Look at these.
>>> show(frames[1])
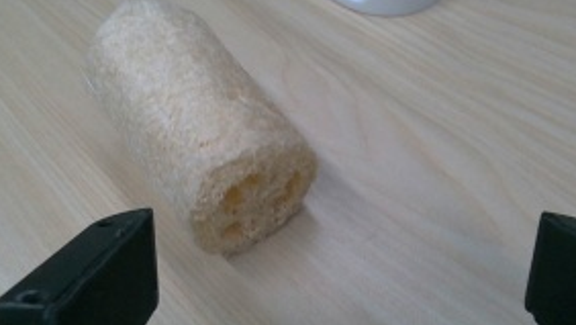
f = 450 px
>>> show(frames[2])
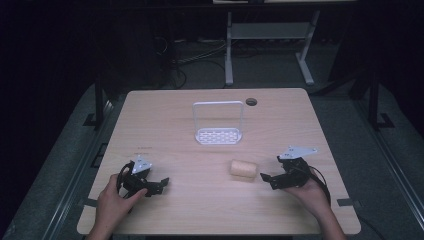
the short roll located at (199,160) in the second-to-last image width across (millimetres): 44
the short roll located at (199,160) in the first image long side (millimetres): 91
